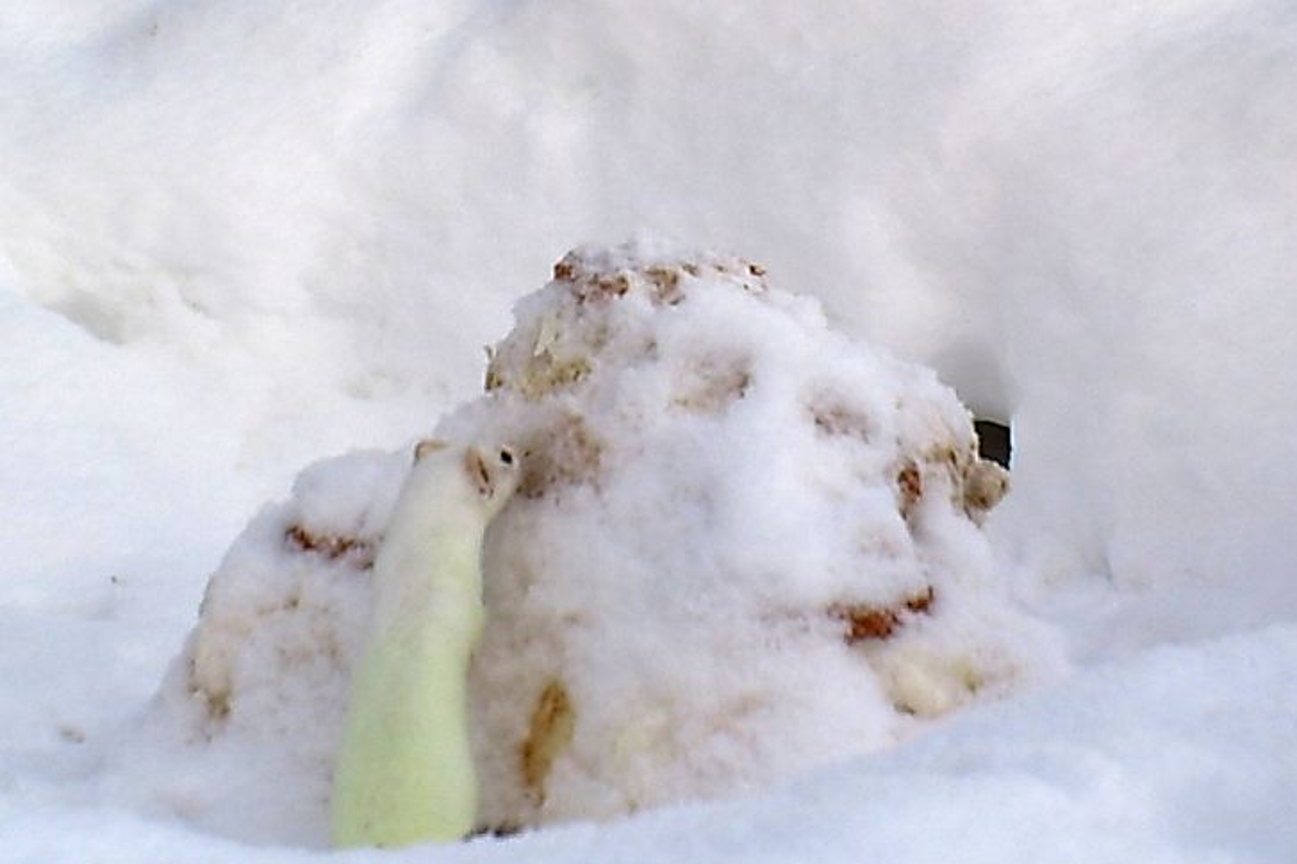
The ermine seen at column 421, row 659 sits 1.42 m from the camera.
